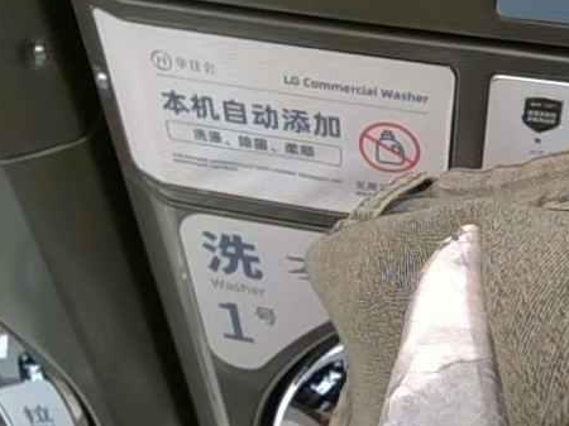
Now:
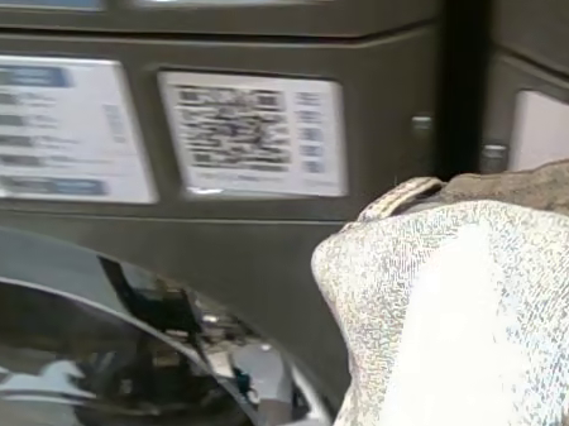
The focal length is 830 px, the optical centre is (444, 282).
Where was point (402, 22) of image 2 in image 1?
out of view
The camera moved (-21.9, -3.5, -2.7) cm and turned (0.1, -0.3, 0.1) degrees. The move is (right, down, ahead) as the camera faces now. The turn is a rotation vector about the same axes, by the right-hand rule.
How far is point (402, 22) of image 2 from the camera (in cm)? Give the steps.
Same point in image 1: out of view, so can't triangulate
Depth by eye ≈ 44.6 cm
